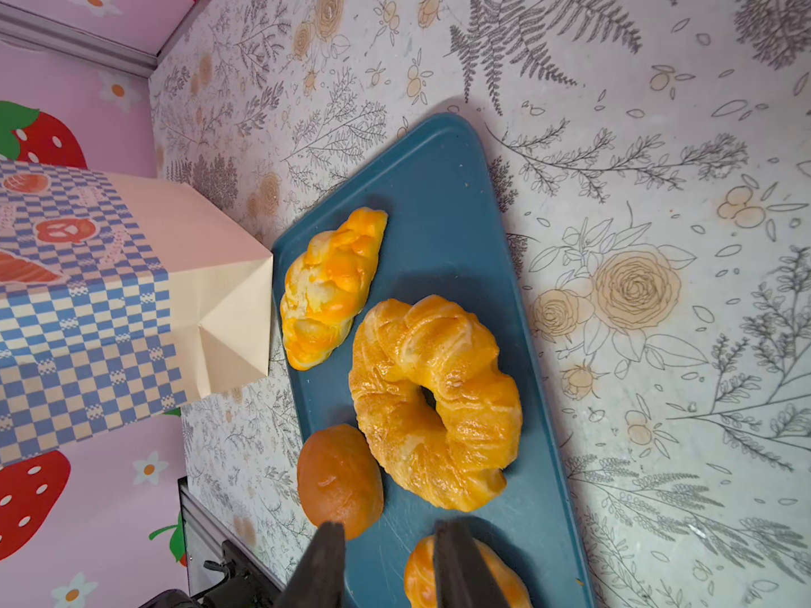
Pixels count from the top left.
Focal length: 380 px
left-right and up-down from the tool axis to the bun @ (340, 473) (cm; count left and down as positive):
3.8, 15.1
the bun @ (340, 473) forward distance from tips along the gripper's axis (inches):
6.8
